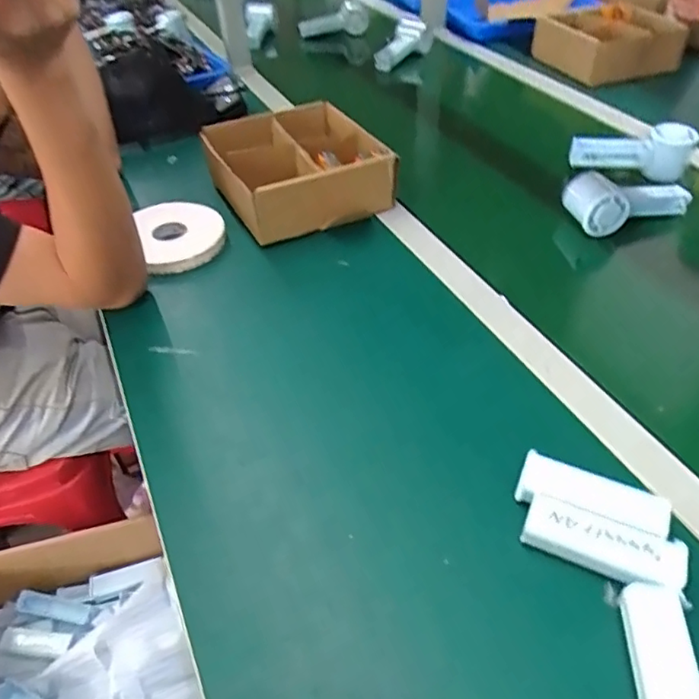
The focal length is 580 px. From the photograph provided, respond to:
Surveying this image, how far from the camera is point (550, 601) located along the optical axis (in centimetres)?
38.3

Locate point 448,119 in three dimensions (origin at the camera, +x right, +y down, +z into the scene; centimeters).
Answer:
(24.4, -56.4, 142.2)

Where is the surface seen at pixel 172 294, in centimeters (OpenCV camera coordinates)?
(-19.5, -6.1, 63.8)

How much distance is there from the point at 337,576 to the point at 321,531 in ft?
0.13

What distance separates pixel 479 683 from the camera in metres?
0.36

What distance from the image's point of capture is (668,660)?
343 mm

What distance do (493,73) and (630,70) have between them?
1.147 feet

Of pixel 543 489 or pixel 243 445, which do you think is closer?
pixel 543 489

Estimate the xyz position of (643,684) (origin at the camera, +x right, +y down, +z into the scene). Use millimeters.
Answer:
(171, 196, 339)

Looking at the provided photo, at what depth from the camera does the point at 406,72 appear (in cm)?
118.6

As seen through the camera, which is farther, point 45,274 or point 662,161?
point 662,161

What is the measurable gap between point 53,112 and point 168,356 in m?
0.27

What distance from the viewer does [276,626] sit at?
382 mm

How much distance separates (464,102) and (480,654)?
4.241 ft

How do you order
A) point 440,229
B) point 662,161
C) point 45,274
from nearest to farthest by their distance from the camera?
point 45,274, point 662,161, point 440,229

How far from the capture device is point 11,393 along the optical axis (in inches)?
29.99

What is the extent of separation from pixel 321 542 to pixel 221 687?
0.381 feet

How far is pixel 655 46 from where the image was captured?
1002 mm

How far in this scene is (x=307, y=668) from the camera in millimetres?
366

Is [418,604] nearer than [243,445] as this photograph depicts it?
Yes

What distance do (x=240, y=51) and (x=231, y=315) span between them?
0.72 metres

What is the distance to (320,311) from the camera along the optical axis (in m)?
0.63

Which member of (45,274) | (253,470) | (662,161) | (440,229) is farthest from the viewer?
(440,229)
